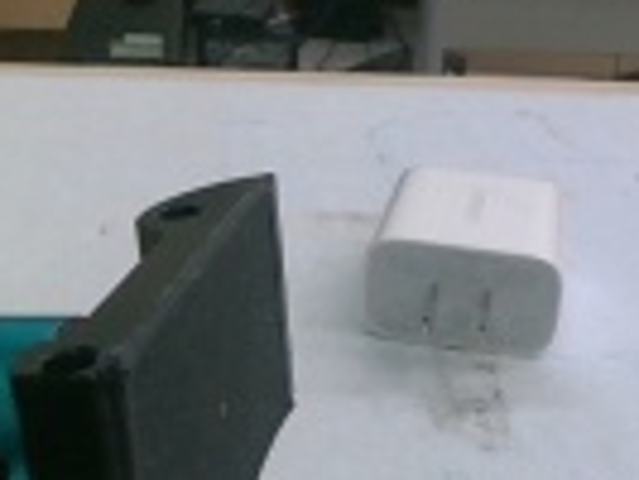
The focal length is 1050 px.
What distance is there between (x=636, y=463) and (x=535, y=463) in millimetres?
22

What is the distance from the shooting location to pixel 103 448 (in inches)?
2.96

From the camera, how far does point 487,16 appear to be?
1886 mm

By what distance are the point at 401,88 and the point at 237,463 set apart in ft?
1.154

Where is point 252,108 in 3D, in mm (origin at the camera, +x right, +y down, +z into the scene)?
(-23, -49, 404)

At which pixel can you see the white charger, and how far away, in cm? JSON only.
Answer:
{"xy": [468, 256], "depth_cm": 24.3}

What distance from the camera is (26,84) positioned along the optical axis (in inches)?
16.49

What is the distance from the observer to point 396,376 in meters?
0.246

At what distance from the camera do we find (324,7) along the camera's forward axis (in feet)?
8.903

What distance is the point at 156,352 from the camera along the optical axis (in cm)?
8.1

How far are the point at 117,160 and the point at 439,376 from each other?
155mm

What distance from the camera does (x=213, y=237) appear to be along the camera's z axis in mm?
96

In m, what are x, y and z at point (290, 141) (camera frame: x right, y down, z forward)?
(-0.008, -0.035, 0.376)

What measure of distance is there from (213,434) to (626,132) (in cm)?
34.0

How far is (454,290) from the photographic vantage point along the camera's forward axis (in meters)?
0.248
